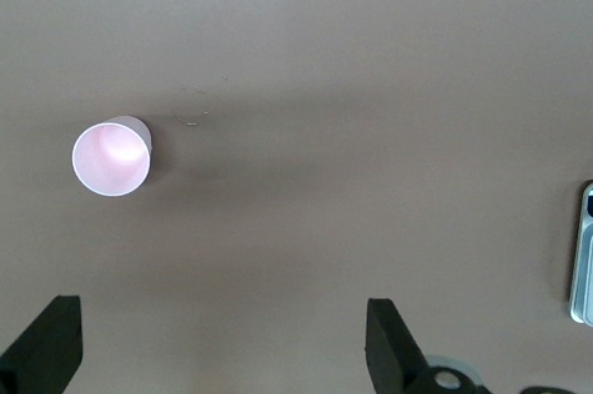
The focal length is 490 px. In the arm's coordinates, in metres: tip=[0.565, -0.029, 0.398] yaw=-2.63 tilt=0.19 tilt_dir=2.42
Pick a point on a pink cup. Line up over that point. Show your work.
Pink cup: pixel (112, 151)
Where the gripper would land: (225, 88)
Offset right in the image ≈ -0.132 m
Offset up in the image ≈ -0.067 m
Image right, in the arm's axes = (cos(yaw), sin(yaw)) = (cos(-2.63), sin(-2.63)) = (-0.872, -0.490)
Image up, in the arm's axes = (-sin(yaw), cos(yaw)) = (0.490, -0.872)
Move = offset right × image right + offset up × image up = -0.132 × (-0.872, -0.490) + (-0.067) × (0.490, -0.872) = (0.082, 0.123) m
New position = tip + move = (0.565, -0.029) + (0.082, 0.123) = (0.647, 0.094) m
Distance to move = √(0.082² + 0.123²) = 0.148 m
Lined up before the move (within 0.02 m)? 0.148 ≥ 0.02, so no
